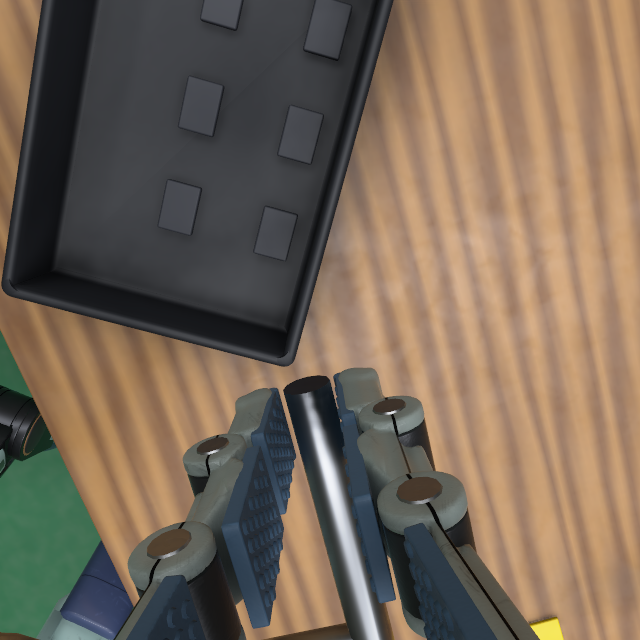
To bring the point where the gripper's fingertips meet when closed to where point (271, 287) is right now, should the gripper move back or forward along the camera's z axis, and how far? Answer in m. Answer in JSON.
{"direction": "forward", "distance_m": 0.399}

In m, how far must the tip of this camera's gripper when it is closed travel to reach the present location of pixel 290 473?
0.013

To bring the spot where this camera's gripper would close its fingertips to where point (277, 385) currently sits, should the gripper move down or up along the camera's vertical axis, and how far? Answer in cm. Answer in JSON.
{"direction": "down", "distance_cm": 3.1}

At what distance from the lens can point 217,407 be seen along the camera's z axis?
0.600 meters

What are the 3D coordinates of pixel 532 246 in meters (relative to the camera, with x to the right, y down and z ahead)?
(0.200, -0.069, 0.561)

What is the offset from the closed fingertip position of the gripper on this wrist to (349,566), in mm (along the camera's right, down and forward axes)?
(11, 40, 14)

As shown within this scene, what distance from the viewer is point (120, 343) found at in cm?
58.4

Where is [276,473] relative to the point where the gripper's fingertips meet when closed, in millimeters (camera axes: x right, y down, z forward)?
(-10, 6, -11)

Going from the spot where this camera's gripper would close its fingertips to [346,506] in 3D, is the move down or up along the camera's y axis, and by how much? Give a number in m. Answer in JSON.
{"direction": "down", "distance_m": 0.021}

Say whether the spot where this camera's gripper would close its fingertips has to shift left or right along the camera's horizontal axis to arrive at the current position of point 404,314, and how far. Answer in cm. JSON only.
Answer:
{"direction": "right", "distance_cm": 8.4}

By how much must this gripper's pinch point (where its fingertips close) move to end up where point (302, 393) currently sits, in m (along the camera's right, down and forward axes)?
(-0.003, -0.014, 0.001)

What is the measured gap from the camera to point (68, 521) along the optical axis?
4.953 feet

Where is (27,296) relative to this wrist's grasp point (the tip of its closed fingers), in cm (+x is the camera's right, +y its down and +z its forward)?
(-23.9, -5.4, 32.4)

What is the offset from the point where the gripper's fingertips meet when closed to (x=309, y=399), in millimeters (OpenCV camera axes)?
(-1, -12, 1)

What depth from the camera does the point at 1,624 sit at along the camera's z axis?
1584 millimetres

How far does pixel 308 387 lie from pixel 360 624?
7.9 cm

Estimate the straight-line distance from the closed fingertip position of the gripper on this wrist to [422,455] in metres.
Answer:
0.041

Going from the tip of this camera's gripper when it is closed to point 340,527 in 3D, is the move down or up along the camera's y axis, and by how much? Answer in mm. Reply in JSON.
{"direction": "down", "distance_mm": 27}
